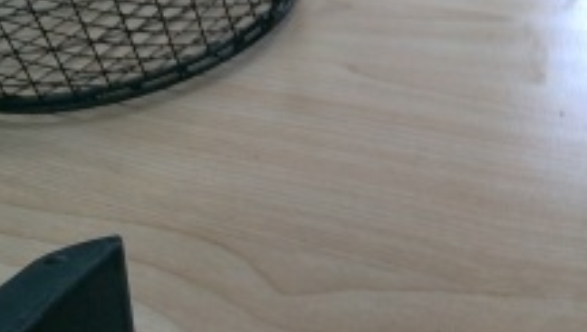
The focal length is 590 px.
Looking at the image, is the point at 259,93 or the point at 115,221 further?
the point at 259,93

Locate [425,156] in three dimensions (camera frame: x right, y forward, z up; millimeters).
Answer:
(43, 190, 3)

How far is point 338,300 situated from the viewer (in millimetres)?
151

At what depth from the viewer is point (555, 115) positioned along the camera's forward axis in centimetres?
19.6

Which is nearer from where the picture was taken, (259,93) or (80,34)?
(259,93)

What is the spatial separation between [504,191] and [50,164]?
15.4 cm

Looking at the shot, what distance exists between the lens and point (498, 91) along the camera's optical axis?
0.212m

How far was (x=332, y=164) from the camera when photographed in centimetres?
19.4

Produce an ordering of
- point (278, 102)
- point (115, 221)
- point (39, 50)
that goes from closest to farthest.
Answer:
1. point (115, 221)
2. point (278, 102)
3. point (39, 50)

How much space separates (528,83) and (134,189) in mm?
144

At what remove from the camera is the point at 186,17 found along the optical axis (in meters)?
0.287

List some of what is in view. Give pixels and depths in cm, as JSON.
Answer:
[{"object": "tabletop", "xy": [403, 44], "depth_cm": 24.6}]

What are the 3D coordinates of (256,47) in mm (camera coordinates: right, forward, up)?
(-15, 260, 49)

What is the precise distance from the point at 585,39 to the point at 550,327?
0.470ft

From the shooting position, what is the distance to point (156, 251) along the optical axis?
0.576 ft

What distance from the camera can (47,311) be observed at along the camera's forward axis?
71mm

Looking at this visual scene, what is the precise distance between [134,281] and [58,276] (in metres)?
0.091

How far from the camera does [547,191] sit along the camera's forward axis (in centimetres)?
17.0
